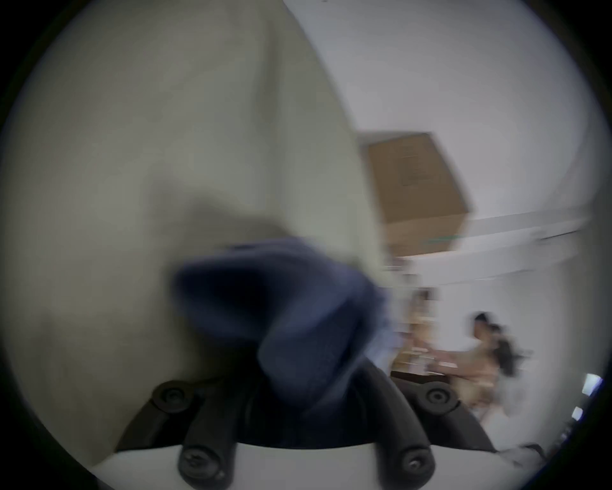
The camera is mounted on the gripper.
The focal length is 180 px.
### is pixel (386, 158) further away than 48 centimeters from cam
Yes

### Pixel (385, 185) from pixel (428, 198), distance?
Around 24.1 centimeters

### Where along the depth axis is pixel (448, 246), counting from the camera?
Around 96.9 centimeters

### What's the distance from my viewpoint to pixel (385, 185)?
Around 87.7 centimeters

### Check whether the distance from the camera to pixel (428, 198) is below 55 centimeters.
No

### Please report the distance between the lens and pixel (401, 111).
Around 75.9 centimeters

